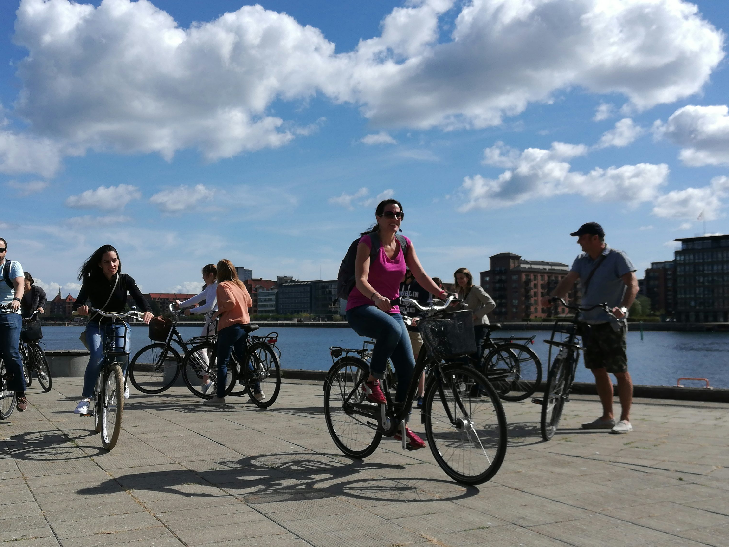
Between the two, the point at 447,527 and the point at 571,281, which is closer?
the point at 447,527

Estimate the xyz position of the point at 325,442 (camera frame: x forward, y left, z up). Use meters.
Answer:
(6.24, 0.33, -1.42)

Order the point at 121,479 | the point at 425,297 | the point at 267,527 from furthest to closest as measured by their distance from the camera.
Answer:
the point at 425,297 > the point at 121,479 > the point at 267,527

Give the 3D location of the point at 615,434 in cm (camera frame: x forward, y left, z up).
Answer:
(681, -223, -143)

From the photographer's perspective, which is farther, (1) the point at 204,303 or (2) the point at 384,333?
(1) the point at 204,303

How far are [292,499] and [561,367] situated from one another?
10.8ft

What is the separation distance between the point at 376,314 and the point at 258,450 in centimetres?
155

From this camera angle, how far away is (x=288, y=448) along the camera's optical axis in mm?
5889

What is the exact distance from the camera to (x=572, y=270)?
7457mm

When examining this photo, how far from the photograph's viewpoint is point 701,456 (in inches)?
224

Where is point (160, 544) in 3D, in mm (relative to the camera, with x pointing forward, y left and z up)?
(3295, 919, -1219)

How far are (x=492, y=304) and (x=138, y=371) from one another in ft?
18.2

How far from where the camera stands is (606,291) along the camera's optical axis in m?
7.12

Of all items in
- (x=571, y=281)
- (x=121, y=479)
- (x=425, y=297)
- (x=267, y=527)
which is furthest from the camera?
(x=425, y=297)

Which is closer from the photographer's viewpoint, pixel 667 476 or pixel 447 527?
pixel 447 527

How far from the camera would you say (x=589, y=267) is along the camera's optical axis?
7301 millimetres

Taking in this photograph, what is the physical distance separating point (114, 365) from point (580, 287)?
4601 millimetres

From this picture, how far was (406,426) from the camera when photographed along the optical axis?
205 inches

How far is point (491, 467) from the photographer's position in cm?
440

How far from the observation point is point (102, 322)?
262 inches

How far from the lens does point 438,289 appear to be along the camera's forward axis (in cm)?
516

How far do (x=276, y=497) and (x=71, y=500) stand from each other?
3.82 feet

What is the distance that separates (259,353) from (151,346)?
219cm
